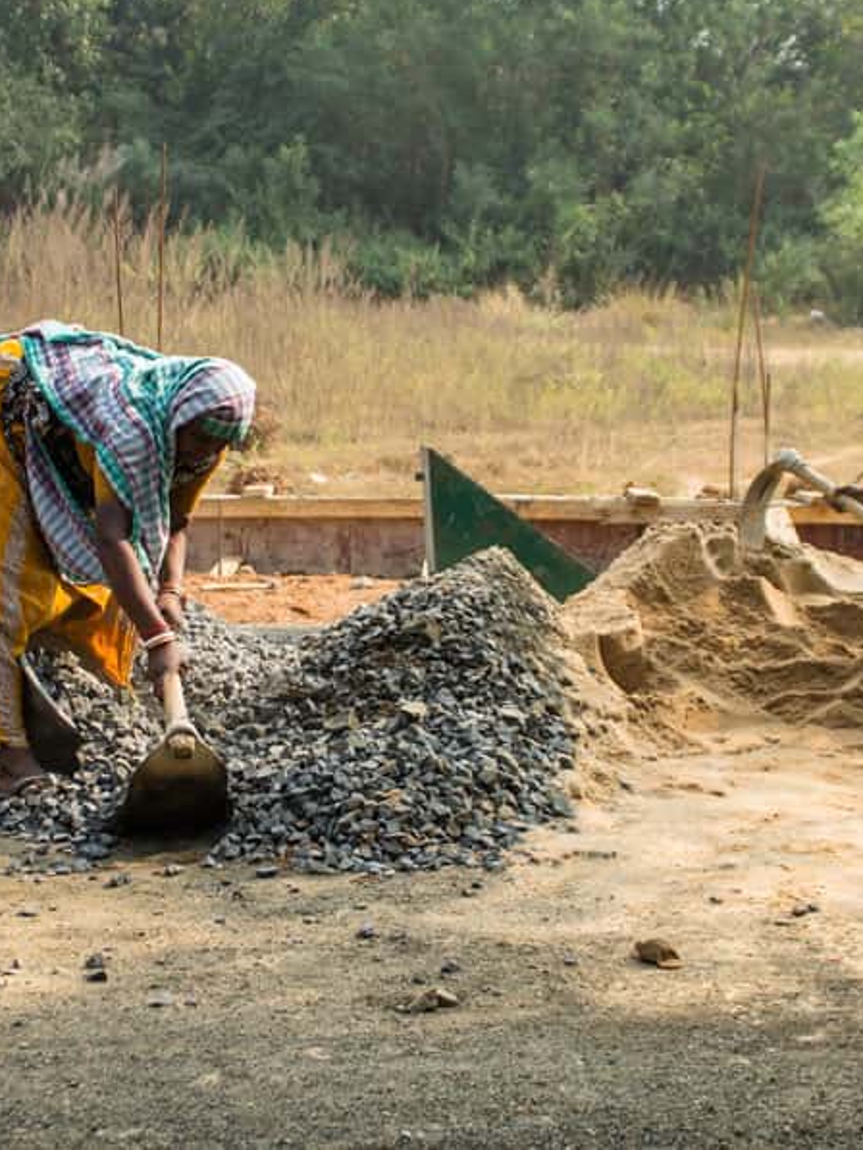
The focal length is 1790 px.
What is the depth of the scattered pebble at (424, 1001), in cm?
277.9
